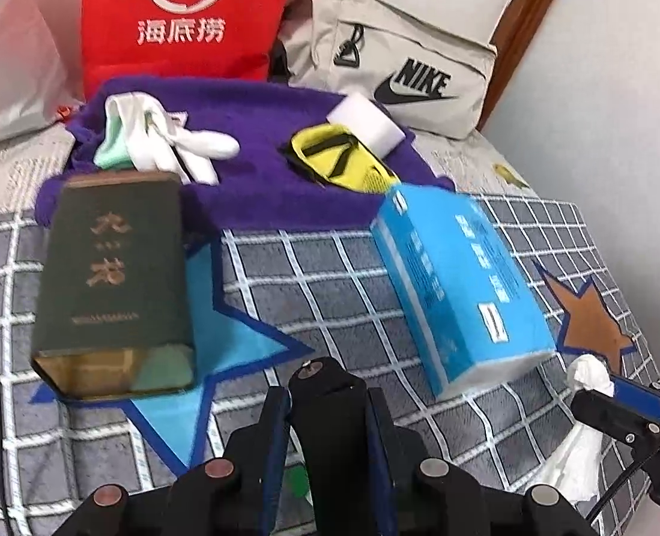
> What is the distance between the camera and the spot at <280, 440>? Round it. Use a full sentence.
The spot at <280, 440> lies at roughly 9 cm from the camera.
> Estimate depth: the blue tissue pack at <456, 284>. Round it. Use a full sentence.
The camera depth at the blue tissue pack at <456, 284> is 22 cm.
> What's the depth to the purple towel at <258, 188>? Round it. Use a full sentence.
Measured from the camera, the purple towel at <258, 188> is 25 cm away.
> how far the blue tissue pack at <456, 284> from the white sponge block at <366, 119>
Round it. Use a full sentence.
Between the blue tissue pack at <456, 284> and the white sponge block at <366, 119>, the distance is 23 cm.
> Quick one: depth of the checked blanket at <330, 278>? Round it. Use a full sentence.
The checked blanket at <330, 278> lies at roughly 27 cm from the camera.
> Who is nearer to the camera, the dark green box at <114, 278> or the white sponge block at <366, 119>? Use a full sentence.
The nearer to the camera, of the dark green box at <114, 278> and the white sponge block at <366, 119>, is the dark green box.
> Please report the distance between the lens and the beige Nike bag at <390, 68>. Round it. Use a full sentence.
The range from the camera to the beige Nike bag at <390, 68> is 42 cm.
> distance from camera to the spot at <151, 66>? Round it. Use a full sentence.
Along the camera's viewing axis, the spot at <151, 66> is 34 cm out.
